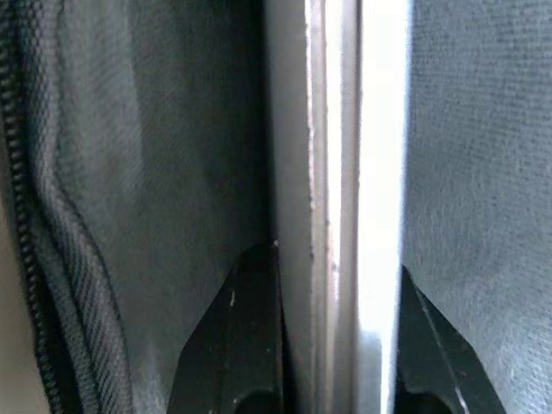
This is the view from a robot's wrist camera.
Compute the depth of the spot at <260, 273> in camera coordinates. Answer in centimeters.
Around 7.3 centimeters.
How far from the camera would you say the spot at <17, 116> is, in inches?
It's about 2.5 inches away.
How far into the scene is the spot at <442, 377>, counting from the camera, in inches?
Estimated at 2.4 inches.
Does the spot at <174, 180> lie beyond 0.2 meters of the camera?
no
